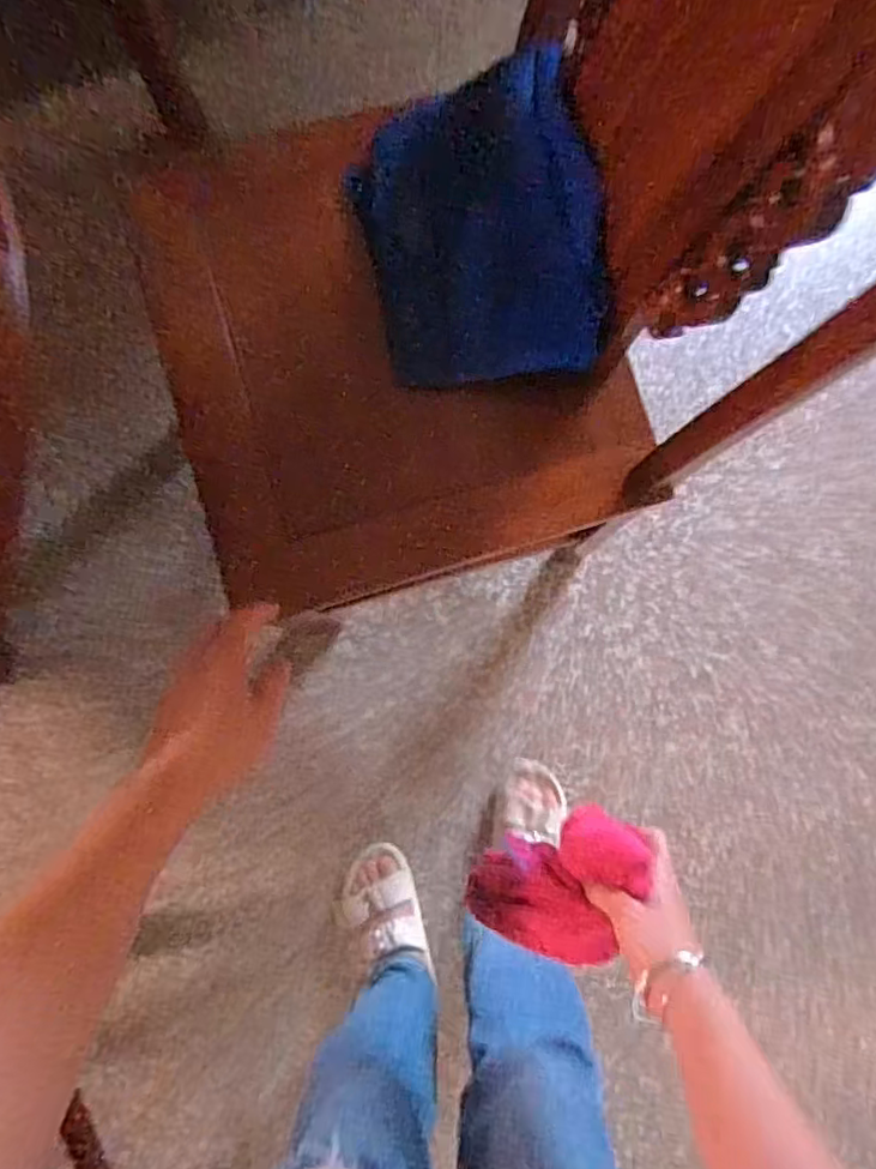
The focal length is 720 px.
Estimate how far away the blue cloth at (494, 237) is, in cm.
63.1
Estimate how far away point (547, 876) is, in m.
0.53
